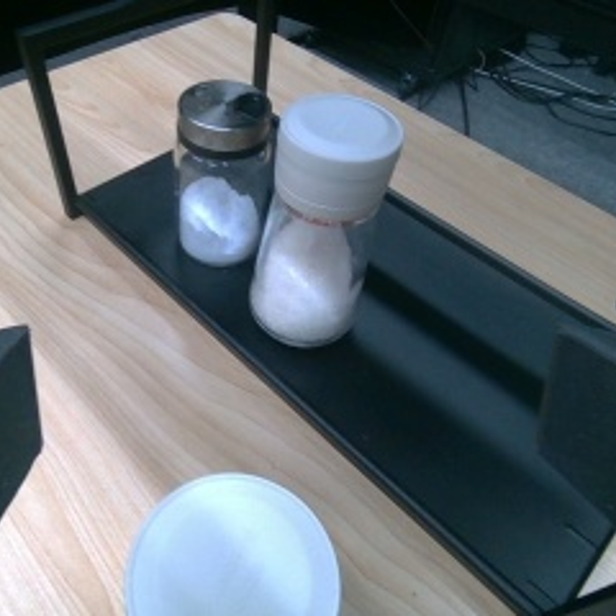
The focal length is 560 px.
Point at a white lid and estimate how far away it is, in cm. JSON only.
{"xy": [340, 134], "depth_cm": 23.6}
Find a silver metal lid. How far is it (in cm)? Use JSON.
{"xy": [224, 109], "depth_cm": 30.0}
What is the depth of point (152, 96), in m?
0.52
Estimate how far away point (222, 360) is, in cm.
33.0
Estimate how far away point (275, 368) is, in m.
0.32
